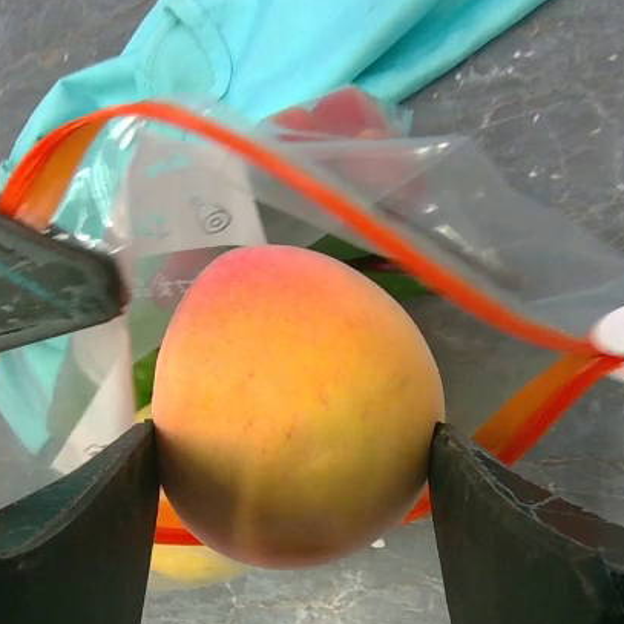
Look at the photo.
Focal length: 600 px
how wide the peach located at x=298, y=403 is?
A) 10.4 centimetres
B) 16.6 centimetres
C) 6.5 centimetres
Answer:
C
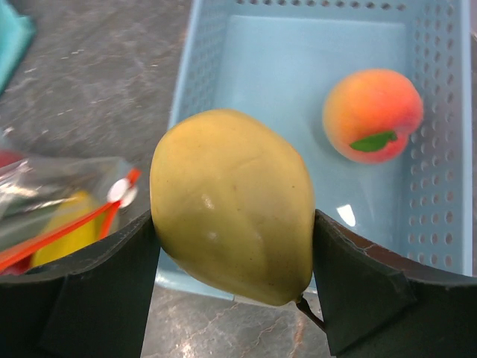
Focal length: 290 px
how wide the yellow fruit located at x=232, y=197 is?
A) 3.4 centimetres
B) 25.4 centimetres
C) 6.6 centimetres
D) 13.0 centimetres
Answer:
C
